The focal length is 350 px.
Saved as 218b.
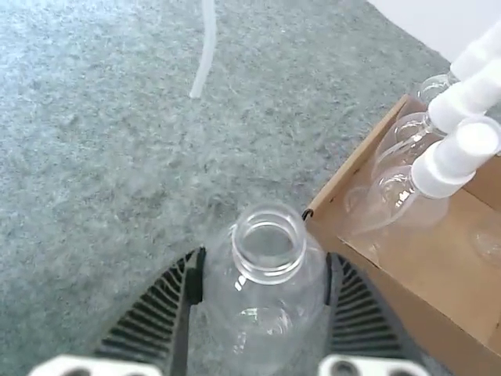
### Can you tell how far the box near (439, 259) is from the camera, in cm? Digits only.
27.9

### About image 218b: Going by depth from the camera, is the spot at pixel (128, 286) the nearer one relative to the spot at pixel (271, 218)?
No.

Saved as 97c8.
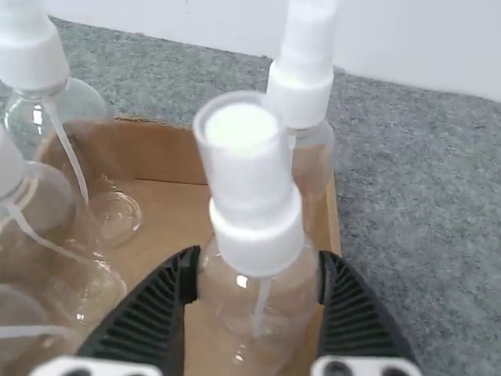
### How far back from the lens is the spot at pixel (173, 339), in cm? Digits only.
8.9

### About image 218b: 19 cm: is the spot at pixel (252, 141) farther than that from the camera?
Yes.

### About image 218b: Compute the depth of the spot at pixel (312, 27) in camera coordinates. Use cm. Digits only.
43.3

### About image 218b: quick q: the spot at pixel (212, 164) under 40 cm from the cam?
Yes.

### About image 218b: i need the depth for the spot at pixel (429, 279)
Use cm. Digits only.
26.9

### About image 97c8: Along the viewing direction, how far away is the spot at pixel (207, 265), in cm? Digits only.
11.5

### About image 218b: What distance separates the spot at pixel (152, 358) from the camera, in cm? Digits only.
8.0

